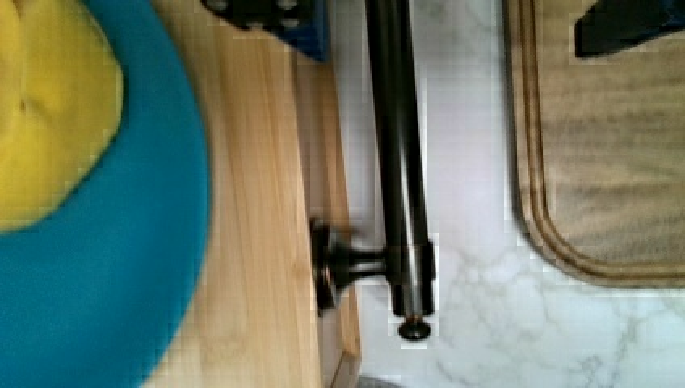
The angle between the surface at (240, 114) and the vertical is 89°.
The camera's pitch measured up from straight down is 9°.
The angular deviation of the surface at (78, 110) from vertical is 6°.
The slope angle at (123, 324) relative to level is 25°.
